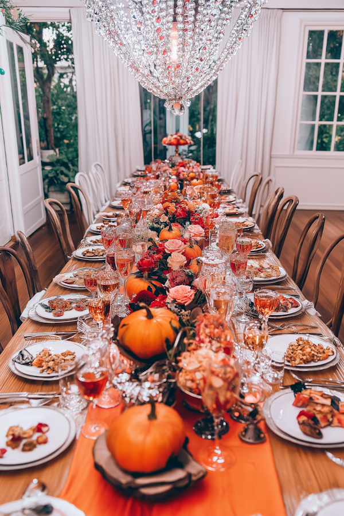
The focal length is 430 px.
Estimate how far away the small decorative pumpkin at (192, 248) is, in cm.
170.1
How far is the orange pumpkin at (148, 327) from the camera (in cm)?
104.7
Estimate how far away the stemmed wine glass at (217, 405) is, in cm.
84.3
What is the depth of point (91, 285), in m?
1.572
